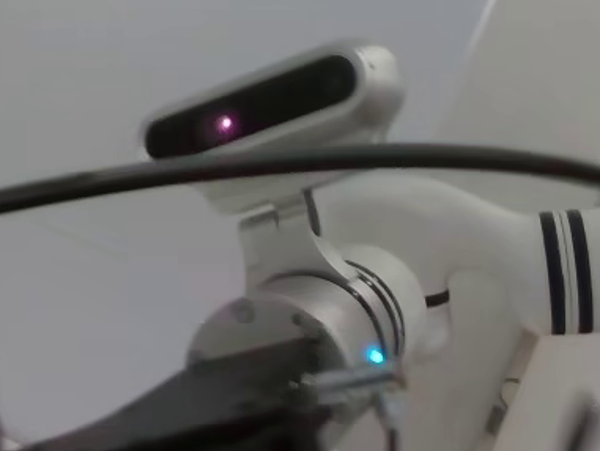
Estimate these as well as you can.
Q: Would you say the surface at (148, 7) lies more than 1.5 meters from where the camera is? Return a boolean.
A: False
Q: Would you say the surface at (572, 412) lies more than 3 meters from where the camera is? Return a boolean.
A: False
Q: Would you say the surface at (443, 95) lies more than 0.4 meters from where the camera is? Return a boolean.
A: True
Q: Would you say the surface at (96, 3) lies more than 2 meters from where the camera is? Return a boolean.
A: False
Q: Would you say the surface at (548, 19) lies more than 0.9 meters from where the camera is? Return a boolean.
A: True
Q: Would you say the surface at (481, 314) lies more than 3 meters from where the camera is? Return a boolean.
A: False
